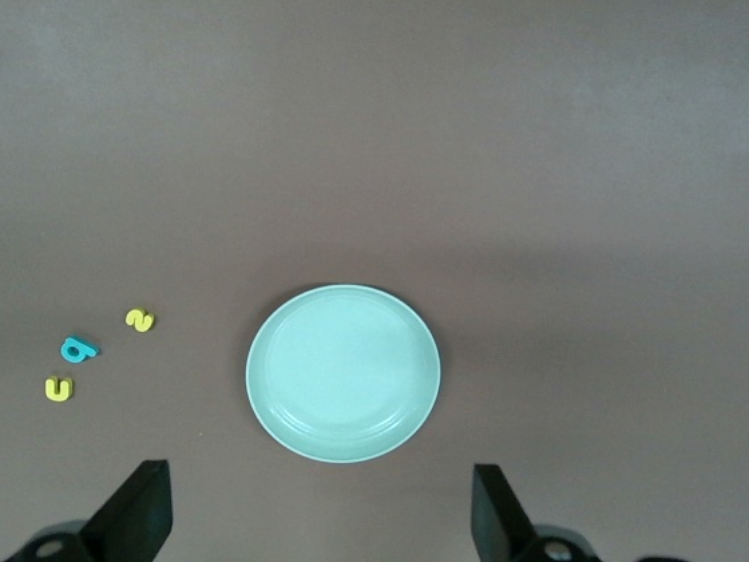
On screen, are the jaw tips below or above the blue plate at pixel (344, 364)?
below
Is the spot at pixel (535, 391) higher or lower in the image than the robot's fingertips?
higher
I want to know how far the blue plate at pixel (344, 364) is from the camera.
~545 mm
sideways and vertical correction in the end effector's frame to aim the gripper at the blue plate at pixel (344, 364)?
left: 2 mm, then down: 66 mm
